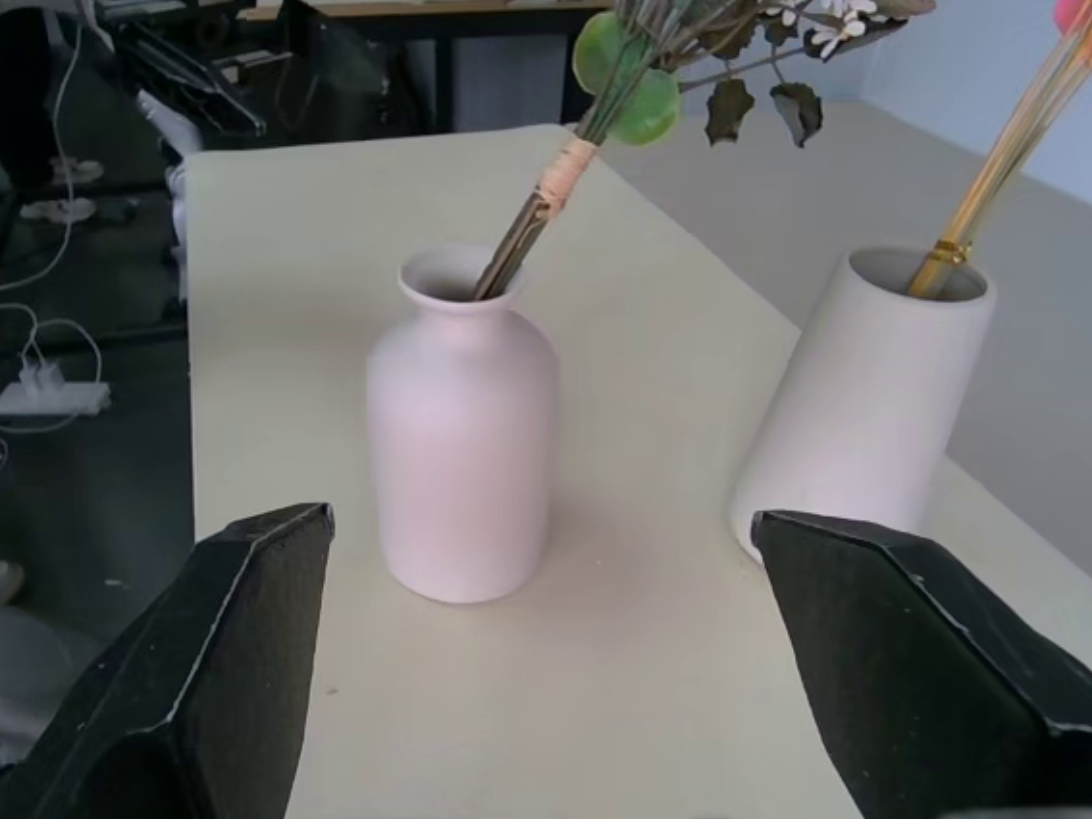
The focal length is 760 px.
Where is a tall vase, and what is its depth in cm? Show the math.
Location: (859, 388)
Edge pixels: (781, 383), (946, 442)
Apparent size = √((946 − 781)² + (442 − 383)²) = 175 px
Physical size ≈ 6.5 cm
Distance = focal length × physical size / apparent size = 760 × 6.5 / 175 = 28.2 cm
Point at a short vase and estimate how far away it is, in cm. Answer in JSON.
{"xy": [459, 426], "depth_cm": 26.9}
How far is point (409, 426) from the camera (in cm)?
27.8
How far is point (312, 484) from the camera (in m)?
0.391
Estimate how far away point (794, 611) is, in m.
0.095
